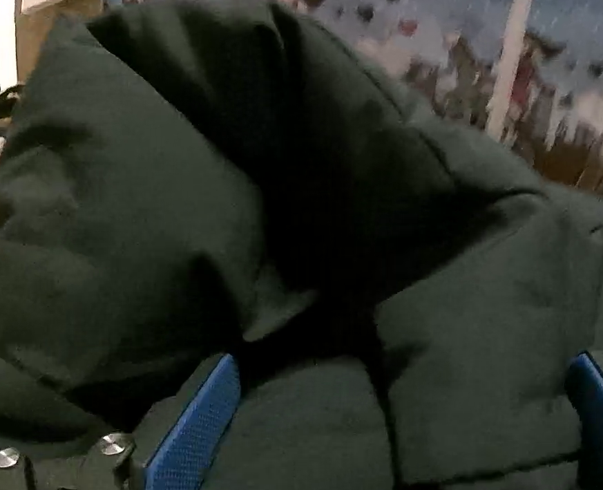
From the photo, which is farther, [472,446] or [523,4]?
[523,4]

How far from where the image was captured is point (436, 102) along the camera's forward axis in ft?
2.000

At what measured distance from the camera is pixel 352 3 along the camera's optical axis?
56.6 centimetres

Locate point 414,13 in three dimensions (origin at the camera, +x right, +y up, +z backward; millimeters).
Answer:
(153, 346, -547)

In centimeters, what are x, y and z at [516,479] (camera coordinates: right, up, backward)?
(4.4, -5.3, -7.4)

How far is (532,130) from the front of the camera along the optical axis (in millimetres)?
595

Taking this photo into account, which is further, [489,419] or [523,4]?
[523,4]

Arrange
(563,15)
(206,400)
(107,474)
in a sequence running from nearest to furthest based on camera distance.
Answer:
1. (107,474)
2. (206,400)
3. (563,15)

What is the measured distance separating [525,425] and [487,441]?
0.011 m

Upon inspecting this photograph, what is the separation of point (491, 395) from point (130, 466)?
82mm

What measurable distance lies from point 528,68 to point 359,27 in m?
0.271

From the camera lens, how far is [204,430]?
0.313 feet

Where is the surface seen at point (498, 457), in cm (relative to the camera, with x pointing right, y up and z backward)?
(4.1, -4.8, -7.8)

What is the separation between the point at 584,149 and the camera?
58.9 cm

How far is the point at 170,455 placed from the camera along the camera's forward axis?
0.259 feet

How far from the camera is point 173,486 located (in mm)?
78

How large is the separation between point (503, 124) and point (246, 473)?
0.656 meters

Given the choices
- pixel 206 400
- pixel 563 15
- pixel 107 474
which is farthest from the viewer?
pixel 563 15

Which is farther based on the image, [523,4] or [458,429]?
[523,4]

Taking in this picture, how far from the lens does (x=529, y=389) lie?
3.46 inches

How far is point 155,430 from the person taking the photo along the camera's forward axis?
8.4cm

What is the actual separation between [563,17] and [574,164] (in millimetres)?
258

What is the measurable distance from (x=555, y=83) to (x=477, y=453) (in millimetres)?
658
